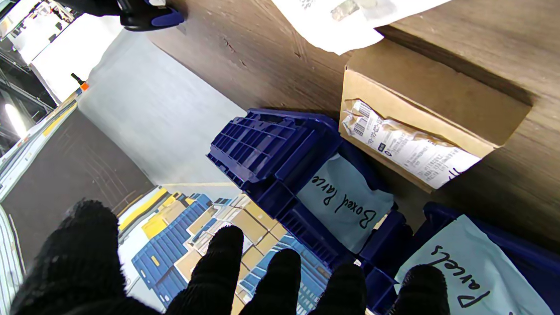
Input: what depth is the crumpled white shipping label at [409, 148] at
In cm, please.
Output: It's about 22.1 cm away.
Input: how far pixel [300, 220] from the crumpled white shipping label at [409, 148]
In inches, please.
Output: About 6.4 in, straight-line.
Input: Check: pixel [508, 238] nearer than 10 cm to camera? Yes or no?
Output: no
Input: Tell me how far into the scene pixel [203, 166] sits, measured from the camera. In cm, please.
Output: 72.8 cm, roughly.
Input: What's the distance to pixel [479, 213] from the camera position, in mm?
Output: 282 mm, roughly.
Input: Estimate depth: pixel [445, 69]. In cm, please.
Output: Roughly 18.1 cm from the viewpoint.
